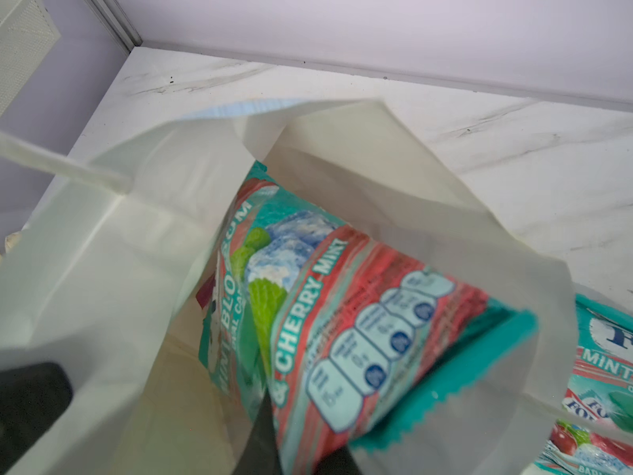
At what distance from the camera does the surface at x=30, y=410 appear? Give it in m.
0.060 m

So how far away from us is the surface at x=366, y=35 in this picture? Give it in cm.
39.3 cm

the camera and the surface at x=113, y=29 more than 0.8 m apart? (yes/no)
no

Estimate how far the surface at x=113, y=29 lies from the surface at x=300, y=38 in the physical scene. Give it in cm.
38.9 cm

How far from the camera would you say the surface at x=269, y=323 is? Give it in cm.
7.7 cm

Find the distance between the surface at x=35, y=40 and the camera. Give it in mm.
282 mm

